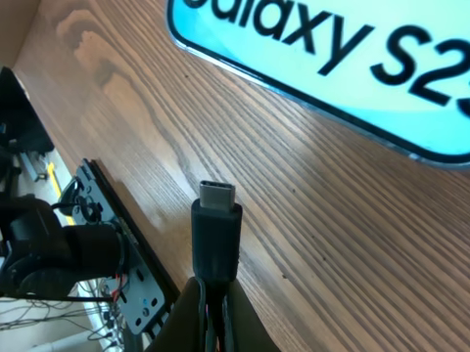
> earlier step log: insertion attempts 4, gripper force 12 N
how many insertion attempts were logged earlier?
4 attempts
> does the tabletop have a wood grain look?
Yes, it has a brown wood grain.
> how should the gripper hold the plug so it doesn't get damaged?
Grip it by the black plastic housing and keep the fingers off the metal tip.
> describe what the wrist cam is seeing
A dark gripper holds a black connector with a metal tip over a wood-grain table, with a light blue printed sign at the top and black equipment with cables off to the left.
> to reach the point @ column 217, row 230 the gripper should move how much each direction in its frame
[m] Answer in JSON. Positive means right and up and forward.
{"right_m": 0.001, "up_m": 0.024, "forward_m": -0.003}
